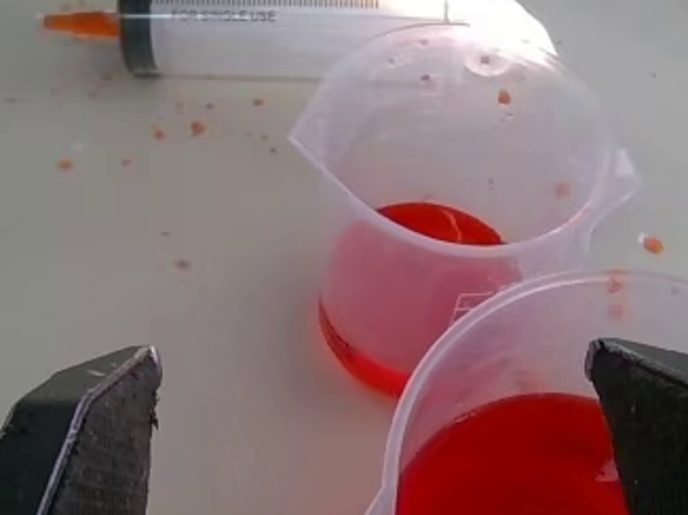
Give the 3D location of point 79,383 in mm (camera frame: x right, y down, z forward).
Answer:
(-26, 13, 81)

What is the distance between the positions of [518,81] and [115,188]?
0.15m

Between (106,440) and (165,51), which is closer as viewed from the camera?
(106,440)

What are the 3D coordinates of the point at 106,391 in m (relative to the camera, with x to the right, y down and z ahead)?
(-0.023, 0.013, 0.079)

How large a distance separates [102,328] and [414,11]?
16.8cm

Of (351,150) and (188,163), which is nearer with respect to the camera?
(351,150)

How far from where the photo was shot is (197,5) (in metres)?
0.31

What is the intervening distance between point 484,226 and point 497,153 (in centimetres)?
2.6

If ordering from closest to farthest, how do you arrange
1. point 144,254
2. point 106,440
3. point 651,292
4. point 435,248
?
1. point 106,440
2. point 651,292
3. point 435,248
4. point 144,254

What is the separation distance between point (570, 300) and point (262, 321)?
131 millimetres

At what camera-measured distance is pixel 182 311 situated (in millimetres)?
274

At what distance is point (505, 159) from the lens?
255 millimetres

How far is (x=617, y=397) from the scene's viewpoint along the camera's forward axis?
0.318 ft

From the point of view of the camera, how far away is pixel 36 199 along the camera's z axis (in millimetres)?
295

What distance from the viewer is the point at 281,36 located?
31.9 centimetres

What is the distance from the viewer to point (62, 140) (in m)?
0.31

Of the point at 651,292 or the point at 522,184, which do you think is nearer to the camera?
the point at 651,292

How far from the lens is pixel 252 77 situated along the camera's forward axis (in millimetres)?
338

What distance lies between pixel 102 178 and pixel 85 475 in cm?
24.6

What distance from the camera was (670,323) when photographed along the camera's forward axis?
16.8 centimetres

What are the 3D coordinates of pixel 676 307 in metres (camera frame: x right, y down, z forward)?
(0.065, 0.010, 0.167)

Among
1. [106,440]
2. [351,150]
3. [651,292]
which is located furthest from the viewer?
[351,150]

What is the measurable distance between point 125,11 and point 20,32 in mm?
61
